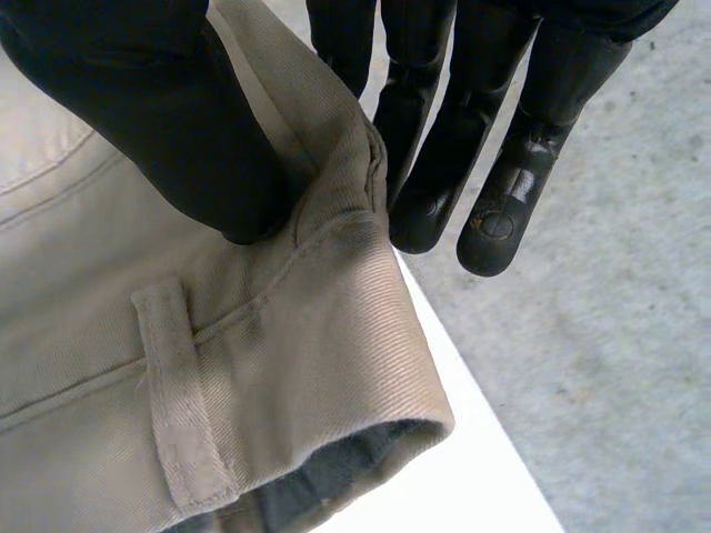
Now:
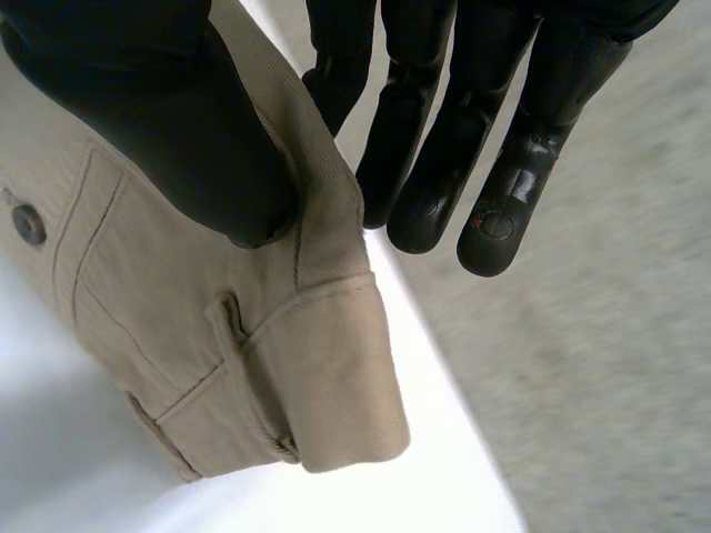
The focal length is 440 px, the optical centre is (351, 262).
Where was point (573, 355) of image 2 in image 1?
[615, 364]
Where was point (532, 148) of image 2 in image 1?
on the gripper
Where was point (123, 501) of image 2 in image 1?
out of view
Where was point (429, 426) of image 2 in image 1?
[471, 451]
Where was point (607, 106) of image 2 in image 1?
[634, 101]
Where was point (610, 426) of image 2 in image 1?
[661, 437]
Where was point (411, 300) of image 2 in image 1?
[435, 315]
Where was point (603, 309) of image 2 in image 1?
[645, 313]
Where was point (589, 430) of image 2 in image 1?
[637, 442]
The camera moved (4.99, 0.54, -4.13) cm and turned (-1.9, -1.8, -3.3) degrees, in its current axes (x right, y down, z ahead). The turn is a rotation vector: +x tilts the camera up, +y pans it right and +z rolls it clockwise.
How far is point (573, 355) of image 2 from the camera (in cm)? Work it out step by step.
Match in image 1: (615, 364)
Lens distortion: small
Without the rotation = (615, 364) rotated by (1.9, 1.8, 3.3) degrees = (626, 366)
Shift in x = 626 − 573 = 53 px
Pixels from centre = 626 − 351 = 275 px
Depth = (focal length × move right − pixels from centre × move ahead) / shift = (440 × 4.99 − 275 × (-4.13)) / 53 = (2195.6 − (-1135.75)) / 53 = 3331.35 / 53 = 62.9 cm
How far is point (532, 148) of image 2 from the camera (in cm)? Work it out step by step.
Match in image 1: it moves with the camera, so can't triangulate
Depth ≈ 11.9 cm
